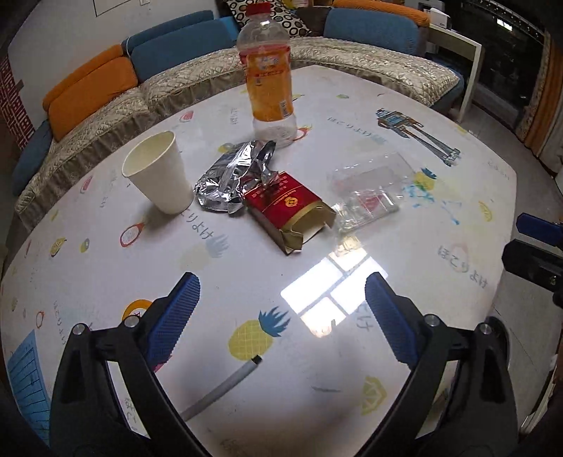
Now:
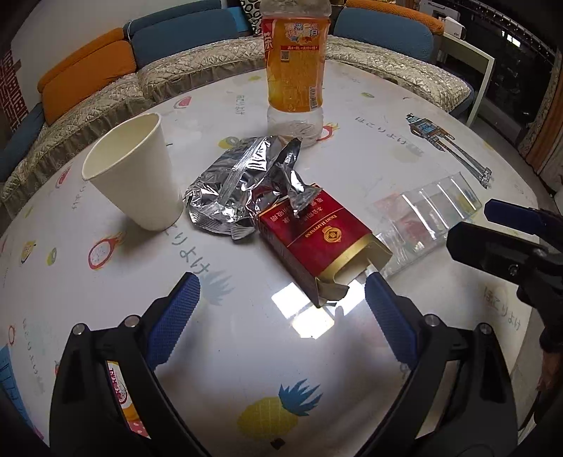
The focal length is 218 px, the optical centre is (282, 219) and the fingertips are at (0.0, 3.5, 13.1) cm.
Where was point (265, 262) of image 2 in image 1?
[250, 227]
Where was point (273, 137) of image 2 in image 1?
[256, 142]
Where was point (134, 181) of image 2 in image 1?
[159, 179]
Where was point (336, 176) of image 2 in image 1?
[305, 166]
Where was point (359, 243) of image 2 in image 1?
[310, 206]
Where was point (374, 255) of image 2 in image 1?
[326, 217]
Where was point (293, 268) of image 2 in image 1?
[268, 227]
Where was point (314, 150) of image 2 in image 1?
[290, 148]
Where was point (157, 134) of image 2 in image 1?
[174, 145]
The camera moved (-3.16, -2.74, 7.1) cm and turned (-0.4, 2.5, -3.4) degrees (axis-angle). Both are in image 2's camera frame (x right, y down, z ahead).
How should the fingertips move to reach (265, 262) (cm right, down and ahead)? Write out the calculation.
In image 1: (250, 227)
Lens distortion: small
With the camera's turn undone = (250, 227) rotated by (0.4, -2.5, 3.4) degrees = (240, 223)
Shift in y = 223 - 262 = -39 px
Pixels from centre = 223 - 219 = 4 px
Depth = (focal length * move down - pixels from centre * move ahead) / shift = (218 * (-2.74) - 4 * 7.1) / (-39) = (-597.32 - 28.4) / (-39) = -625.72 / (-39) = 16.0 cm
Right of the camera: about -1.3 cm
Down from the camera: about 3.3 cm
Offset = (right, down, depth) - fingertips = (-1.3, 3.3, 16.0) - (0.0, 3.5, 13.1) = (-1.3, -0.2, 2.9) cm
Between the fingers? no
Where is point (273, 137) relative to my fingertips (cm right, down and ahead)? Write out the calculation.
In image 1: (256, 142)
Lens distortion: too large to triangulate
Depth: about 19.4 cm
Right of the camera: about -0.8 cm
Down from the camera: about -7.6 cm
Offset = (right, down, depth) - fingertips = (-0.8, -7.6, 19.4) - (0.0, 3.5, 13.1) = (-0.8, -11.1, 6.3) cm
Between the fingers? no
